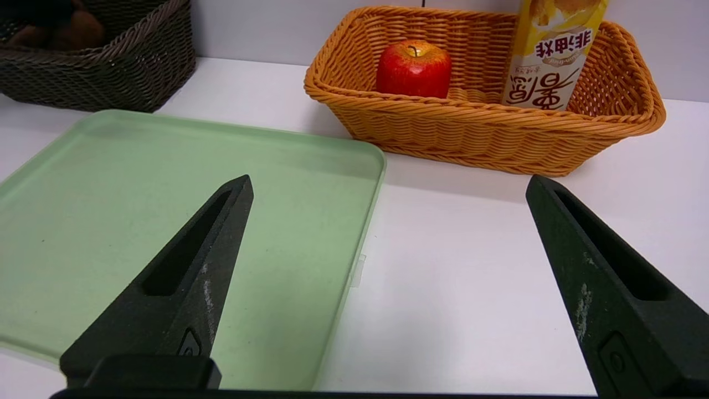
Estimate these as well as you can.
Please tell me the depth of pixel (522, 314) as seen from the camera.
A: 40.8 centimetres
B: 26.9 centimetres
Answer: B
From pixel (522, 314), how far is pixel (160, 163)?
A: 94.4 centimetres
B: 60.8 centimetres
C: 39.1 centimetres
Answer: C
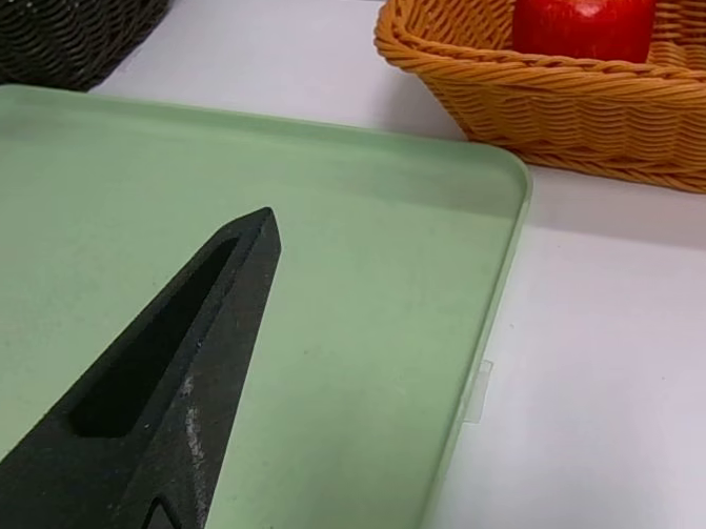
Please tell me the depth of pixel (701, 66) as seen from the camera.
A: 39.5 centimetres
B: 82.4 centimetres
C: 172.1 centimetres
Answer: A
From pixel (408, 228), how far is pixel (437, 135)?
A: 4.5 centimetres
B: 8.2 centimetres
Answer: B
